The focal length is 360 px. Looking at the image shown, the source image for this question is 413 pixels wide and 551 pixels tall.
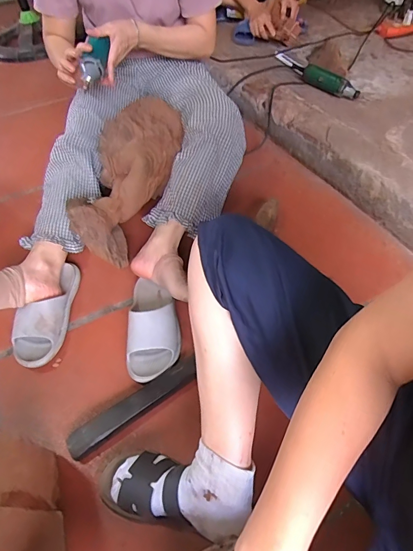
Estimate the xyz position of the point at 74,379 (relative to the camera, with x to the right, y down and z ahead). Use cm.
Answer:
(-26.0, 20.5, 69.9)

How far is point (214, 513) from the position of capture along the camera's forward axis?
46.5 cm

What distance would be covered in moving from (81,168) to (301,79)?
31.92 inches

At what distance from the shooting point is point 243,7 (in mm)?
1466

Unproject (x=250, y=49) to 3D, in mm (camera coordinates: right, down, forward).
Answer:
(179, -922, 1453)

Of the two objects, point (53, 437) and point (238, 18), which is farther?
point (238, 18)

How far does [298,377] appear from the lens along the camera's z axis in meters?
0.437

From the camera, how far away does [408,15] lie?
4.601ft

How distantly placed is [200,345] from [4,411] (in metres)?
0.446

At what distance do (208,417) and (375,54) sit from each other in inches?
58.58

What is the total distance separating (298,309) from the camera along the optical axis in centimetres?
45.2

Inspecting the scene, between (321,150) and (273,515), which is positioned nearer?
(273,515)

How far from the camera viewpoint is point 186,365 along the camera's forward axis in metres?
0.673

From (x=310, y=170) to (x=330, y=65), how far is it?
427mm

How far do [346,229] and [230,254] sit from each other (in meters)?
0.542

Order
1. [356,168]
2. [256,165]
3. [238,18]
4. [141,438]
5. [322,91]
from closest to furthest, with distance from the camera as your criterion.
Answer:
[141,438]
[356,168]
[256,165]
[322,91]
[238,18]

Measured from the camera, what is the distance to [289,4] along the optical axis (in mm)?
1393

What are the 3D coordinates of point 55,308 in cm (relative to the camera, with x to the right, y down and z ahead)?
(-31.3, 6.8, 73.7)

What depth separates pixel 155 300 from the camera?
0.766 metres

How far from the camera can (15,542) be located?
0.442 m

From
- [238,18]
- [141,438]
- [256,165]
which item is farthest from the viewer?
[238,18]

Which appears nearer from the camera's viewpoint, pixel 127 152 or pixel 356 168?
pixel 127 152

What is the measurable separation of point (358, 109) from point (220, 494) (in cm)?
112.3
